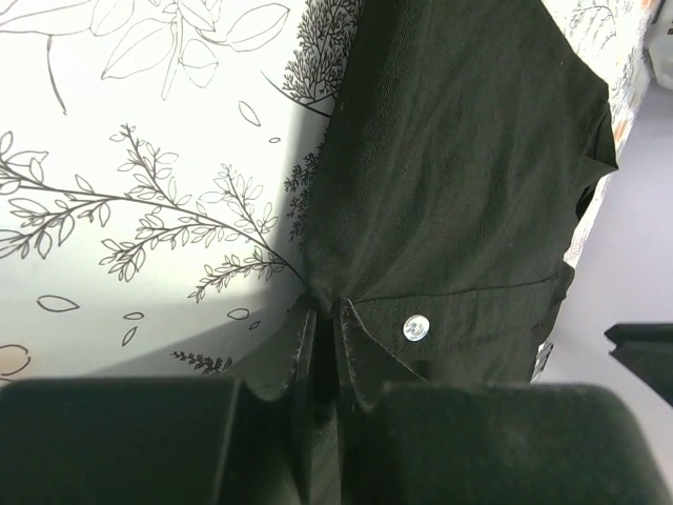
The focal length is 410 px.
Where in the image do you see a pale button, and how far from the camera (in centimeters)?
[415, 328], 20.1 centimeters

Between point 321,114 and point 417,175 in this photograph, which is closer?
point 321,114

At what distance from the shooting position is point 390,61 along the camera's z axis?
124mm

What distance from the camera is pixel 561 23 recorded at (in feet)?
0.79

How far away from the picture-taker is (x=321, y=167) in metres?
0.13

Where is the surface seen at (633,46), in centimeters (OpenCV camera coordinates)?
(30.7, -21.1, 41.0)

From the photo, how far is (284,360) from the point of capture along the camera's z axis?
0.09 m

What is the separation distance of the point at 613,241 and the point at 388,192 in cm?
67.5

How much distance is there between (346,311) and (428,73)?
3.55 inches

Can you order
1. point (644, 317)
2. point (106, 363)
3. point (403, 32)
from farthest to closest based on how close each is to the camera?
point (644, 317) → point (403, 32) → point (106, 363)

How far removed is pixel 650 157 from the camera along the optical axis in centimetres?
61.3

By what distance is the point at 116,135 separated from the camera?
84 millimetres

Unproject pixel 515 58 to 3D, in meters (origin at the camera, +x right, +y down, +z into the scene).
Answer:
(0.089, -0.094, 0.194)

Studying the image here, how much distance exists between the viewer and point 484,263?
0.24 meters

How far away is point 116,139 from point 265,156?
4.0 centimetres

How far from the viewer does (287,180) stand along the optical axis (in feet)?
0.41

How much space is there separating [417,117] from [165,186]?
0.10 metres
